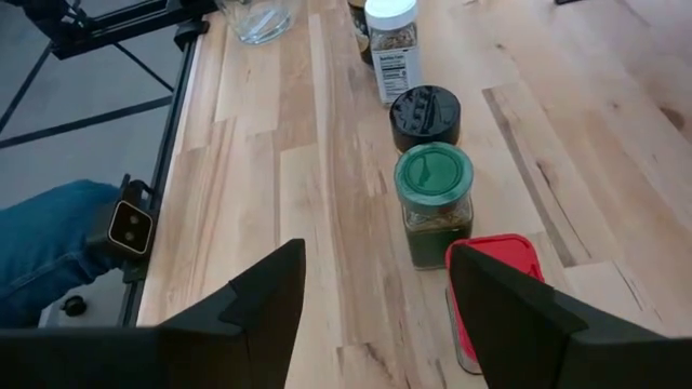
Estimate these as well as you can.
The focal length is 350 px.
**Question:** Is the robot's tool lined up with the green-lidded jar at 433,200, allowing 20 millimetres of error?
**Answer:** No

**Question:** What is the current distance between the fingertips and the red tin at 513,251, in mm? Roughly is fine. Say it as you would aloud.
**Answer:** One hundred seventeen millimetres

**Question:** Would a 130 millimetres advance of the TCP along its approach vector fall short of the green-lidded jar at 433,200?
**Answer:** No

